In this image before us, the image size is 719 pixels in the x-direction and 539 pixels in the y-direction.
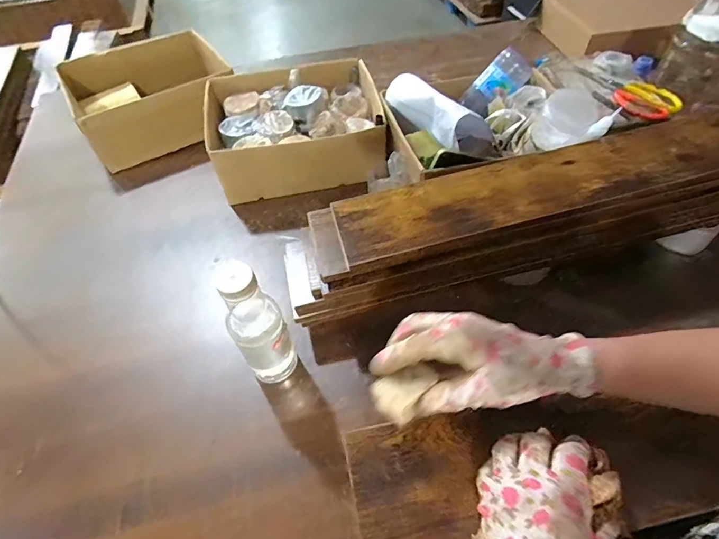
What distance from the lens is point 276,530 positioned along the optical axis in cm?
45.6

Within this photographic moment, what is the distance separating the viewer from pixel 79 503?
1.591 ft

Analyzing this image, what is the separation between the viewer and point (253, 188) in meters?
0.748

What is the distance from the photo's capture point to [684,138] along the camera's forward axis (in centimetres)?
56.5

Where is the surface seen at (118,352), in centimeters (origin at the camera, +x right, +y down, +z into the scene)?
(-35.9, 12.4, 61.0)

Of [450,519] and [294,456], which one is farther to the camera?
[294,456]

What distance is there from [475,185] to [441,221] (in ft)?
0.271

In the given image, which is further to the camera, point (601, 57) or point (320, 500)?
point (601, 57)

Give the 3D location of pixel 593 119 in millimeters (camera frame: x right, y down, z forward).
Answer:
(368, -236, 633)

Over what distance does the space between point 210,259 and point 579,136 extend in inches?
24.95

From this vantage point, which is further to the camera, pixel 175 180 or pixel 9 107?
pixel 9 107

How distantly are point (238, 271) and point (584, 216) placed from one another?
1.441ft

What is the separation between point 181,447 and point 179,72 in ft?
2.808

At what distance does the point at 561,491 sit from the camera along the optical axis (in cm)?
27.4

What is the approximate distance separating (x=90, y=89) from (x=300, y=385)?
83.2 centimetres

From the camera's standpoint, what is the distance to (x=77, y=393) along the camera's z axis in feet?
1.863

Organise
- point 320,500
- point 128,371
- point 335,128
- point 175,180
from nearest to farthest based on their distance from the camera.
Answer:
point 320,500 < point 128,371 < point 335,128 < point 175,180

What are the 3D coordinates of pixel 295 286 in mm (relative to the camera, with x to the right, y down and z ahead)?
(-91, 24, 583)

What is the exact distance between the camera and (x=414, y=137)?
67.0cm

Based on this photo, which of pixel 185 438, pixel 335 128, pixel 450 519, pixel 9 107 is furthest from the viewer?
pixel 9 107

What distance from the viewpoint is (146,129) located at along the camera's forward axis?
0.816 m

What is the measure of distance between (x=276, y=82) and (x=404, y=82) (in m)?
0.298

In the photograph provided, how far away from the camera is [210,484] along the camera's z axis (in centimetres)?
48.8
